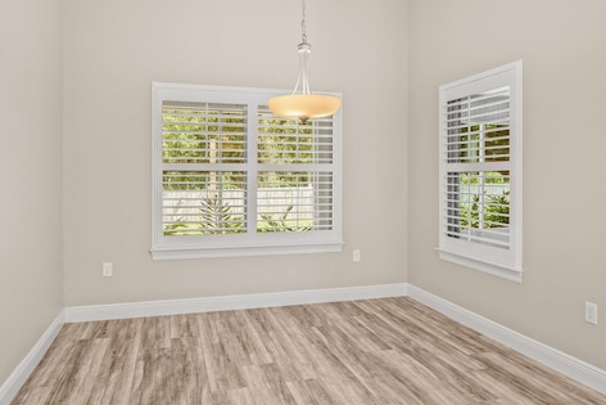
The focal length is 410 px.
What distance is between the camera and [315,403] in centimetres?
233

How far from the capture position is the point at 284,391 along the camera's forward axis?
2432 millimetres

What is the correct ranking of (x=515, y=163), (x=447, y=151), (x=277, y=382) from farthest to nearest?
(x=447, y=151) > (x=515, y=163) > (x=277, y=382)

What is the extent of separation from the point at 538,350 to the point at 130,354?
2749mm

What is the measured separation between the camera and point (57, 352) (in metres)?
2.85

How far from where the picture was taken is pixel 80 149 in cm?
332

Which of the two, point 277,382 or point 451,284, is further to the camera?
point 451,284

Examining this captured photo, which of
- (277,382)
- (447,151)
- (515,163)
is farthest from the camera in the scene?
(447,151)

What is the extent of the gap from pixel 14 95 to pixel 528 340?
3.62m

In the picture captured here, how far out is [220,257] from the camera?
147 inches

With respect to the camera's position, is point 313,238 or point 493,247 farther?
point 313,238

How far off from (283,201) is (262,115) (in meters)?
0.82

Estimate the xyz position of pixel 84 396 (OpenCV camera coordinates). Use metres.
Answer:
(-1.23, 1.08, 2.31)

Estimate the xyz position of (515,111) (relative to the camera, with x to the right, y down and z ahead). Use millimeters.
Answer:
(1479, -644, 2964)

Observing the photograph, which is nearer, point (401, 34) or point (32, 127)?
point (32, 127)

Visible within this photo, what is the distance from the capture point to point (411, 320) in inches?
144

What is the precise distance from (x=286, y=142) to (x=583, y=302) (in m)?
2.48

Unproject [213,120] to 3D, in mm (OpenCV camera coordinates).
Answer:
(-801, -736, 3610)

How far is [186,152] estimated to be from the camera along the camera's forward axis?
3.55 m

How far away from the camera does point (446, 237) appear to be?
12.4 ft

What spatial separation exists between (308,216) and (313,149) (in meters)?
0.64

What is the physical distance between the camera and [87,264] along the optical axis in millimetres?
3420

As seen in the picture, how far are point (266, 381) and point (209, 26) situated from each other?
292cm
